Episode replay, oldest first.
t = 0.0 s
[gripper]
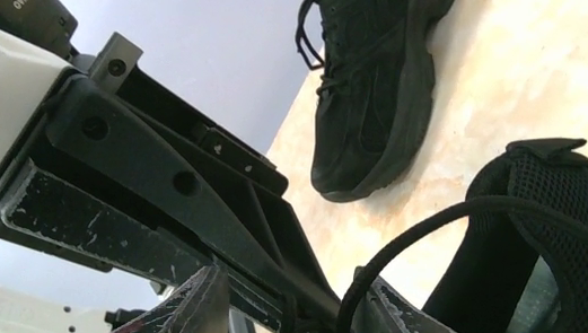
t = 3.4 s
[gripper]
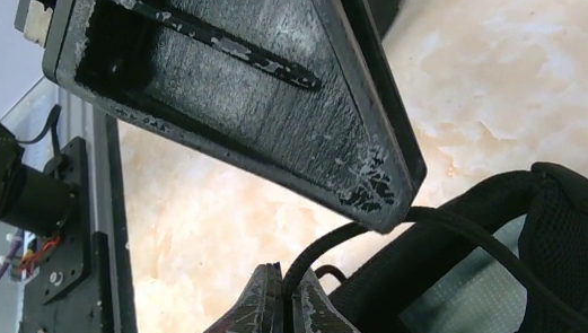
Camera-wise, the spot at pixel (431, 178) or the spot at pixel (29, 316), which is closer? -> The spot at pixel (431, 178)
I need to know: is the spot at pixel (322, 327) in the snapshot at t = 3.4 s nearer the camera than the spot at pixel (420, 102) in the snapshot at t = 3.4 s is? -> Yes
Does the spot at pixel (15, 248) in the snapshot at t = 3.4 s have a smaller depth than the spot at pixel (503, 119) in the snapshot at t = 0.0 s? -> No
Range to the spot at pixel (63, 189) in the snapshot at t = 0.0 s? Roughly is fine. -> ~153 millimeters
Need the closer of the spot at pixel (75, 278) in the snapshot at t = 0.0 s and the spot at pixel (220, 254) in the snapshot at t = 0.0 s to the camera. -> The spot at pixel (220, 254) in the snapshot at t = 0.0 s
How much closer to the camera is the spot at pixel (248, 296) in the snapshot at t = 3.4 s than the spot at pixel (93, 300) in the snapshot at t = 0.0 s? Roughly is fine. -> 707 millimeters
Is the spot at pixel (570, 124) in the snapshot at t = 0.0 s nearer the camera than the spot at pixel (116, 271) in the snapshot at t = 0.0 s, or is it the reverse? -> The spot at pixel (570, 124) in the snapshot at t = 0.0 s
